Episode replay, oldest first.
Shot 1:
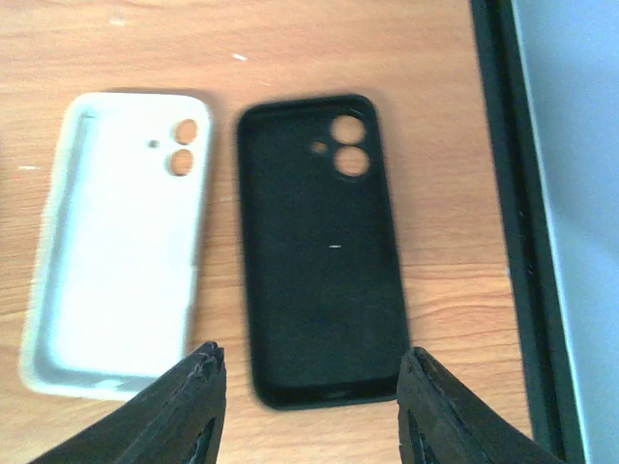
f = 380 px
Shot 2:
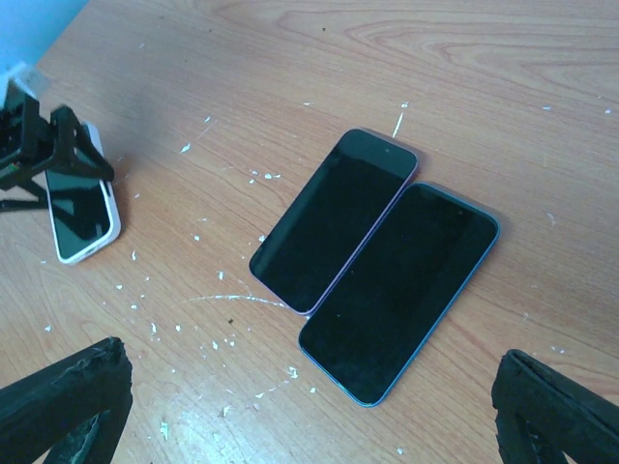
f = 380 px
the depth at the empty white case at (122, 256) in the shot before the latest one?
192 mm.
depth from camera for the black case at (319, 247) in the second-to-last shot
192 mm.
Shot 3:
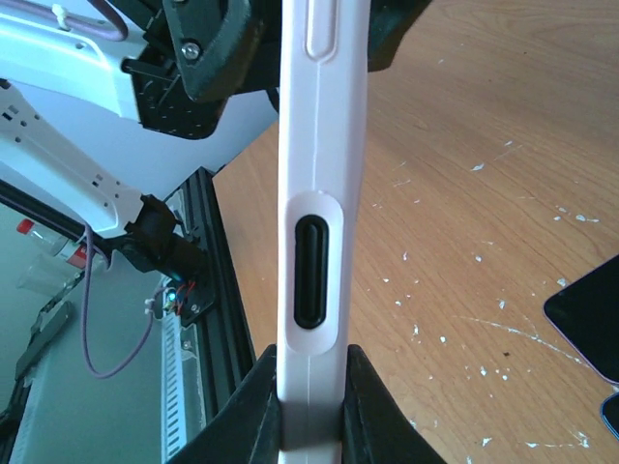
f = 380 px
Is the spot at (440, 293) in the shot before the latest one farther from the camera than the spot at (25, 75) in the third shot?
No.
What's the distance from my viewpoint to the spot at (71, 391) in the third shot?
648 mm.
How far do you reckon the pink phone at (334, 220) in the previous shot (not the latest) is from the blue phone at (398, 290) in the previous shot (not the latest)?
72 mm.
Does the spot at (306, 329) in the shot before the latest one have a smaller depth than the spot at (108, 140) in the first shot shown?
No.
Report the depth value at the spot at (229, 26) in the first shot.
217 mm.
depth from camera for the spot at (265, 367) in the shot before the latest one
272 mm.
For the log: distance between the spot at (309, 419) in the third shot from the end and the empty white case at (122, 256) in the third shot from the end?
123 mm.
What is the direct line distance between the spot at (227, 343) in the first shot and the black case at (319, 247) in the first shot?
66 mm.
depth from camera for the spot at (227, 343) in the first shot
186 mm.
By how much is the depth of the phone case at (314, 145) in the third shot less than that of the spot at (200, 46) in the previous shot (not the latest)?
396 mm.
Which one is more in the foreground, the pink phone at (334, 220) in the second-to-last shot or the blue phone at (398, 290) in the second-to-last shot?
The blue phone.
